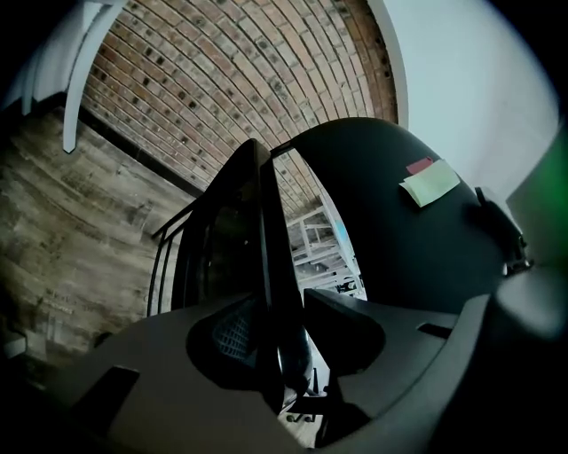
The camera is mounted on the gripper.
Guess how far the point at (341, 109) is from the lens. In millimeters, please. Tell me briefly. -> The point at (341, 109) has a depth from the camera of 531 mm.
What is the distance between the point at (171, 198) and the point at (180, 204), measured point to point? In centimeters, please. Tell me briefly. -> distance from the point at (171, 198) to the point at (180, 204) is roughly 6.7 cm
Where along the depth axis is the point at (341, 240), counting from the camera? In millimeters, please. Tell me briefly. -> Looking through the camera, the point at (341, 240) is about 811 mm away.
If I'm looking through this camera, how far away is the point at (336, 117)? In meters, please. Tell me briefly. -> In this image, the depth of the point at (336, 117) is roughly 0.566 m.
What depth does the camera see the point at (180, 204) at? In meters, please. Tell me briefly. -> The point at (180, 204) has a depth from the camera of 0.715 m.
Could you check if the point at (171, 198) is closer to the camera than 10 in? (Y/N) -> N.
